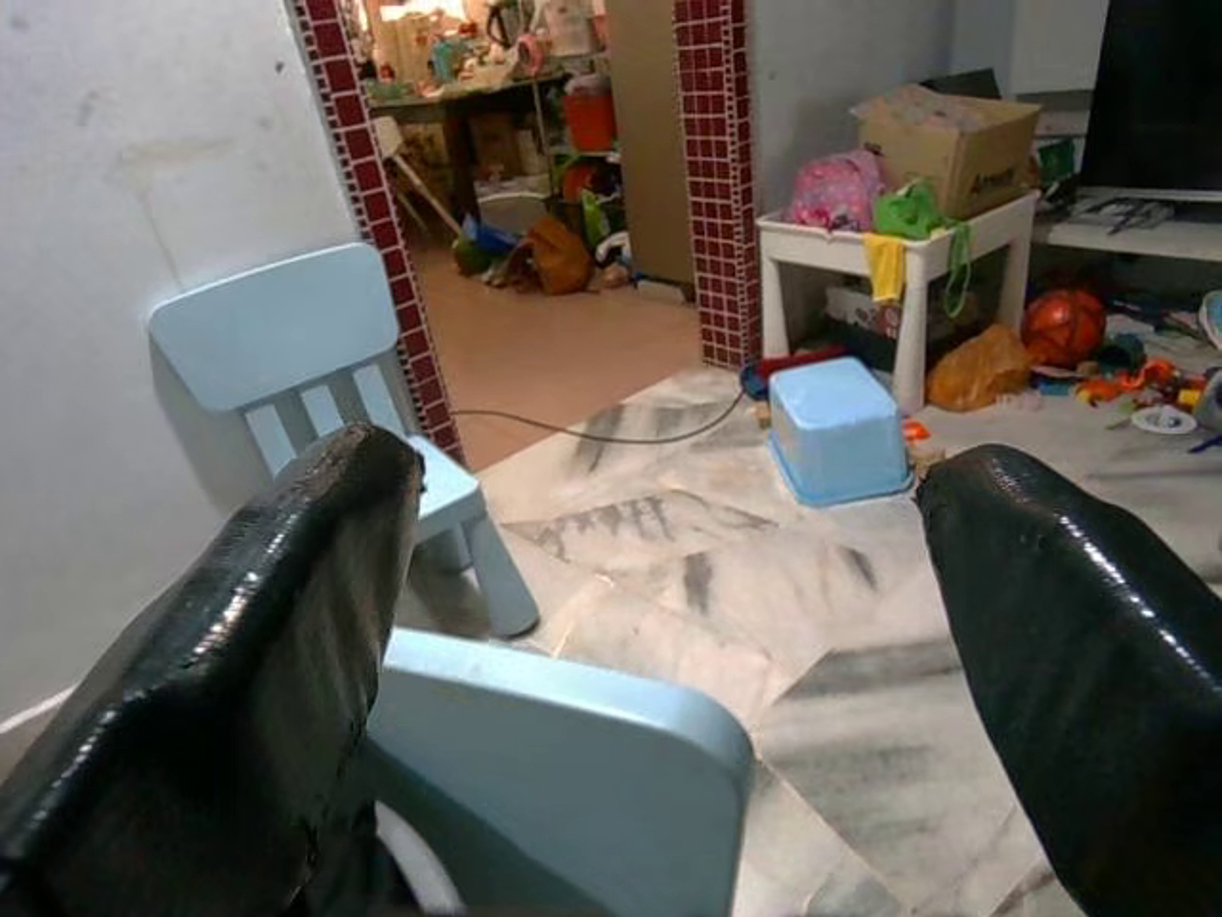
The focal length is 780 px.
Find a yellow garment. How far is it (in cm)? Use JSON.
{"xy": [884, 249], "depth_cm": 157.8}
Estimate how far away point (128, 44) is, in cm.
105.6
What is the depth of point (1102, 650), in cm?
6.8
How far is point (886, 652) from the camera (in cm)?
114.7
